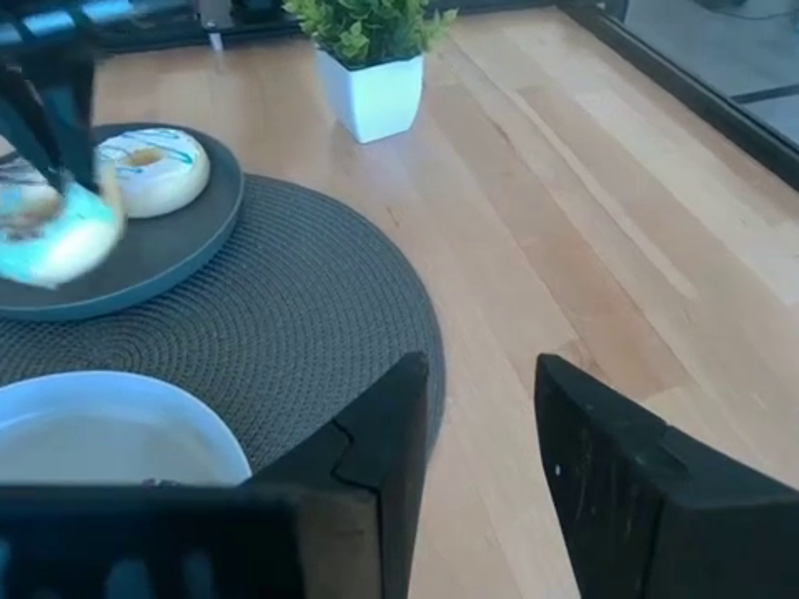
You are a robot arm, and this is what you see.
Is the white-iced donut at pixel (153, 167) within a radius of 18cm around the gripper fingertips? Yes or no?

No

